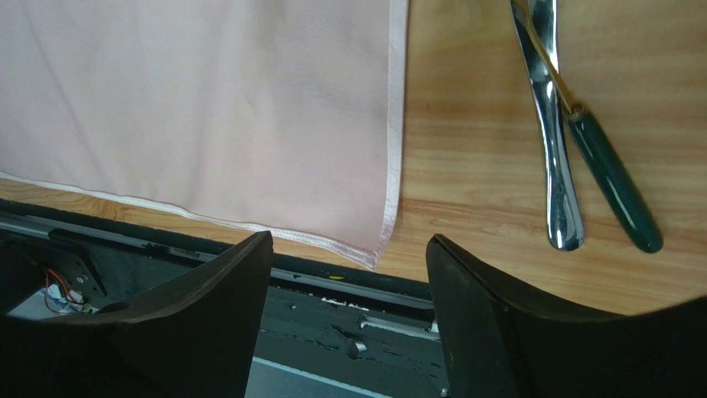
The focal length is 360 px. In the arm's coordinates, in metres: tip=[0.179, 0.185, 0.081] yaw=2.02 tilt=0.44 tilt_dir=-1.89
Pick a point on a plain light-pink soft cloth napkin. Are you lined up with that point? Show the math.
Plain light-pink soft cloth napkin: pixel (207, 109)
Spot straight below the gripper: (388, 162)
Error right in the picture: about -0.119 m
Error up in the picture: about 0.021 m
Picture right, in the arm's axes = (cos(yaw), sin(yaw)) = (cos(2.02), sin(2.02)) = (-0.434, 0.901)
Picture up, in the arm's axes = (-sin(yaw), cos(yaw)) = (-0.901, -0.434)
Move = error right * picture right + error up * picture up = -0.119 * (-0.434, 0.901) + 0.021 * (-0.901, -0.434) = (0.033, -0.116) m
Target = tip + move = (0.179, 0.185) + (0.033, -0.116) = (0.212, 0.069) m
Distance to move = sqrt(0.033^2 + (-0.116)^2) = 0.121 m
Lined up (within 0.02 m)? 0.121 >= 0.02, so no
